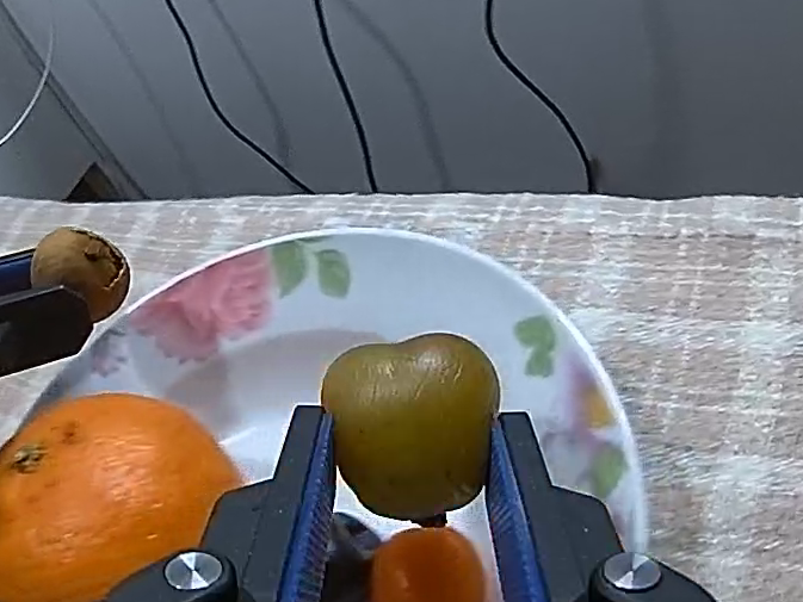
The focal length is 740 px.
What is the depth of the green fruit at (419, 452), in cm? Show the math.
True size ~ 3.0 cm
Endpoints: (401, 342), (431, 517)
Size in pixels = sqrt((431 - 401)**2 + (517 - 342)**2) = 178 px
Depth = focal length * true size / size in pixels = 740 * 3.0 / 178 = 12.5 cm
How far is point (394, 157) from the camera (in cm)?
51.7
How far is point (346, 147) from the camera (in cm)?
52.7
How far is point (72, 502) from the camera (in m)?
0.13
